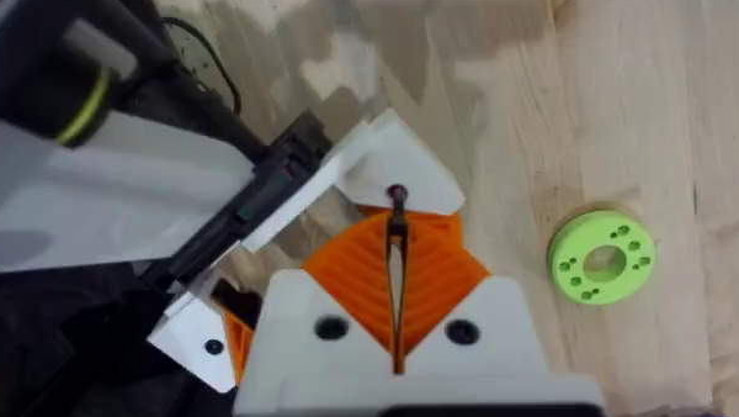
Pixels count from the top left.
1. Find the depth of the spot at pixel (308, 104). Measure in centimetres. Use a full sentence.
From the viewpoint of this photo, the spot at pixel (308, 104) is 36.6 centimetres away.
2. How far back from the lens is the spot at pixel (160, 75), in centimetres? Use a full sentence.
The z-distance from the camera to the spot at pixel (160, 75) is 18.7 centimetres.
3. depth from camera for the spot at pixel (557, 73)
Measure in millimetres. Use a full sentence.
From where the picture was taken, the spot at pixel (557, 73) is about 347 millimetres away.
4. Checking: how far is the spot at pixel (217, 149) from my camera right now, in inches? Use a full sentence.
The camera is separated from the spot at pixel (217, 149) by 6.8 inches.
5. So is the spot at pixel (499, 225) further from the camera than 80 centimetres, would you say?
No.
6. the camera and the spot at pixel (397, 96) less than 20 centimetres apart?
No.
